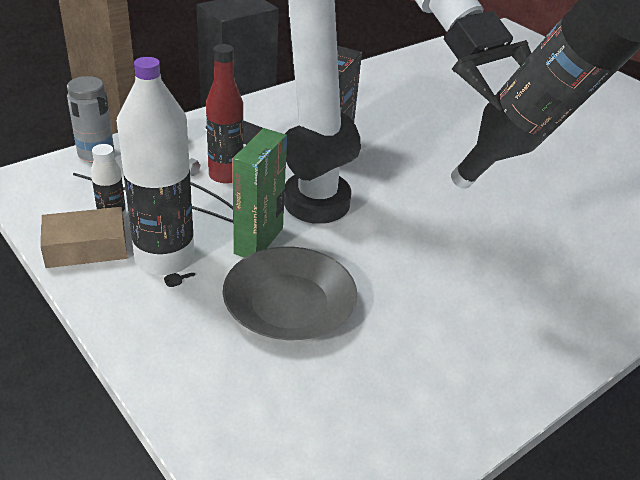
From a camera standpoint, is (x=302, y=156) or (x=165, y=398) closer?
(x=165, y=398)

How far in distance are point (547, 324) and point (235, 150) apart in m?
0.560

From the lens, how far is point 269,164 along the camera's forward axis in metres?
1.005

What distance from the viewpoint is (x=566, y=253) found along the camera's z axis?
44.94 inches

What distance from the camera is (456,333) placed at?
39.02 inches

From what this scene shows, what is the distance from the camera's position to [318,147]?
106.9 cm

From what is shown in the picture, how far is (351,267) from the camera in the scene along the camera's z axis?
1.081m

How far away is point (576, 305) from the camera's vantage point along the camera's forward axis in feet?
3.447

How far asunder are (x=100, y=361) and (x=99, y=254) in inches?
7.54

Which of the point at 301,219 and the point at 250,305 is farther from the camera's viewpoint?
the point at 301,219

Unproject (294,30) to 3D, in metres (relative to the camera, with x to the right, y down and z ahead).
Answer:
(-0.036, -0.294, 1.012)

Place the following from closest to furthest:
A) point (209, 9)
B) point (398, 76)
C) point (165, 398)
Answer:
point (165, 398), point (398, 76), point (209, 9)

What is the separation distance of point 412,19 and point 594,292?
312.3 centimetres

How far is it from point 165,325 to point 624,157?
930mm

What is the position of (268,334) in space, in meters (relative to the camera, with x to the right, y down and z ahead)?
(-0.067, 0.123, 0.936)

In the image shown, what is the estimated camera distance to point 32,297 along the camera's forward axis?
213.2cm

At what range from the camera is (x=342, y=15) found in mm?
3901
